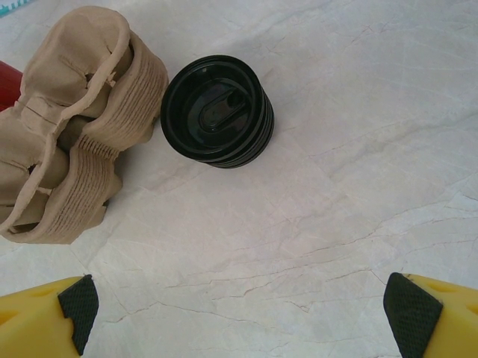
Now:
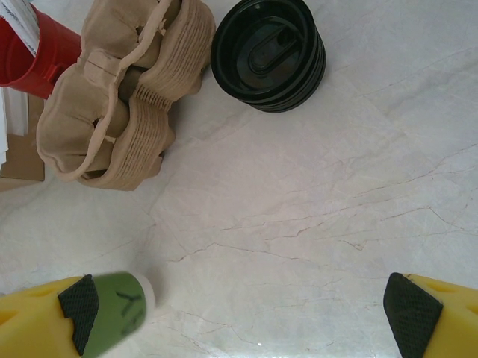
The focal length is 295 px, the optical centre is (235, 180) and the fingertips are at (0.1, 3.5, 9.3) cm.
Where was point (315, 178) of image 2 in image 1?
[263, 236]
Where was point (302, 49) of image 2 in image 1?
[250, 111]
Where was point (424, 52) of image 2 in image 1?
[362, 121]
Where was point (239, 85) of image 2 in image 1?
[188, 143]
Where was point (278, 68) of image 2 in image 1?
[228, 128]
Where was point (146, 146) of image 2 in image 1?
[86, 198]
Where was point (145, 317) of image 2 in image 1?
out of view
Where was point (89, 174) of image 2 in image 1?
[16, 228]
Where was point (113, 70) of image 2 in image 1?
[54, 119]
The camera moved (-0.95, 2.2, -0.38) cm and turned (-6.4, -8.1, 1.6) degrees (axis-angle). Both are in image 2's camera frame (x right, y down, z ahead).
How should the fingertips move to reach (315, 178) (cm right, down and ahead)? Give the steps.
In image 1: (263, 236)
Lens distortion: small
Without the rotation = (263, 236) rotated by (6.4, 8.1, -1.6) degrees = (306, 202)
Shift in y = 202 − 178 = 24 px
Pixels from centre = 202 − 180 = 22 px
Depth = (focal length × move down − pixels from centre × move ahead) / shift = (295 × 2.2 − 22 × (-0.38)) / 24 = (649 − (-8.36)) / 24 = 657.36 / 24 = 27.4 cm
Right of the camera = (x − centre x) × depth / focal length = (315 − 235) × 27.4 / 295 = 7.4 cm
Down from the camera = (y − centre y) × depth / focal length = (178 − 180) × 27.4 / 295 = -0.2 cm
Offset = (right, down, depth) − fingertips = (7.4, -0.2, 27.4) − (0.1, 3.5, 9.3) = (7.3, -3.7, 18.1) cm
If I closed now, would that point be between the fingertips? no
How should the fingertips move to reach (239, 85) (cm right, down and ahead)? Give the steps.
In image 1: (188, 143)
Lens distortion: small
Without the rotation = (188, 143) rotated by (6.4, 8.1, -1.6) degrees = (228, 110)
Shift in y = 110 − 85 = 25 px
Pixels from centre = 110 − 180 = -70 px
Depth = (focal length × move down − pixels from centre × move ahead) / shift = (295 × 2.2 − (-70) × (-0.38)) / 25 = (649 − 26.6) / 25 = 622.4 / 25 = 24.9 cm
Right of the camera = (x − centre x) × depth / focal length = (239 − 235) × 24.9 / 295 = 0.3 cm
Down from the camera = (y − centre y) × depth / focal length = (85 − 180) × 24.9 / 295 = -8.0 cm
Offset = (right, down, depth) − fingertips = (0.3, -8.0, 24.9) − (0.1, 3.5, 9.3) = (0.2, -11.5, 15.6) cm
If I closed now, would that point be between the fingertips? no
